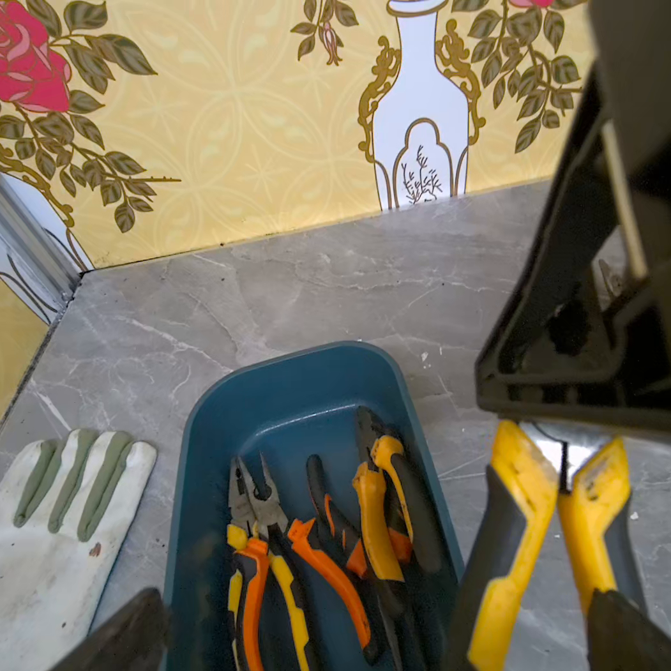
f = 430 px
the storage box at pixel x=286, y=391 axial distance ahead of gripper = 25cm
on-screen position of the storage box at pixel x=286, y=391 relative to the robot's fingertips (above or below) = above
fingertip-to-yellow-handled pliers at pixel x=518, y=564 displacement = 3cm right, 1cm up and 1cm forward
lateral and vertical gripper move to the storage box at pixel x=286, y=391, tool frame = 7cm left and 9cm down
